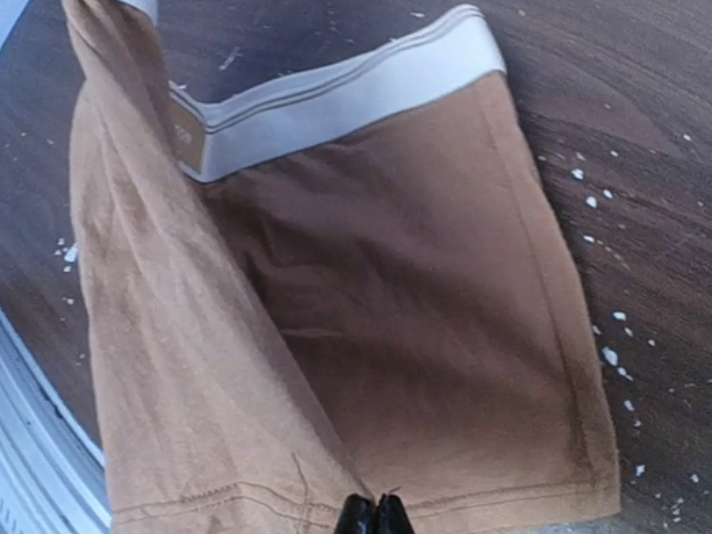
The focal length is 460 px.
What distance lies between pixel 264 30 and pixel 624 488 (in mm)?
275

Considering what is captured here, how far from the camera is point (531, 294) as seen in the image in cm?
16.1

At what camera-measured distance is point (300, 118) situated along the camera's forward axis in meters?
0.21

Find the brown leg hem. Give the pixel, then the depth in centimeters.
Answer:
(497, 510), 15.0 centimeters

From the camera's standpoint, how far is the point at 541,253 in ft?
0.53

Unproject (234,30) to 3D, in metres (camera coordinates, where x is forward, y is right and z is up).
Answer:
(0.236, -0.071, 0.136)

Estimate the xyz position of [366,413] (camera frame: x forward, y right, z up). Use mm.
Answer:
(176, 4, -58)

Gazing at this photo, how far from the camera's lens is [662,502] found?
13.0cm

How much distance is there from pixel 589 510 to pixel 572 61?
179 millimetres

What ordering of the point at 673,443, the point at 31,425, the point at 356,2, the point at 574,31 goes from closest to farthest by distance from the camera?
the point at 673,443, the point at 574,31, the point at 356,2, the point at 31,425

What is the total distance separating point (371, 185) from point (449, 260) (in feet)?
0.15

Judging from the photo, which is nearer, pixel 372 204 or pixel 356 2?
pixel 372 204

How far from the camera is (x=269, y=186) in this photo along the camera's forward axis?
0.21 metres

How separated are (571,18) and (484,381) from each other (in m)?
0.16

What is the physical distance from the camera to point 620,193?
154 mm

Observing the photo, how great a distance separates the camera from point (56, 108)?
298 mm

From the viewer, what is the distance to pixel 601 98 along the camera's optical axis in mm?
161

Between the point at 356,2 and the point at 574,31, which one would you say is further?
the point at 356,2
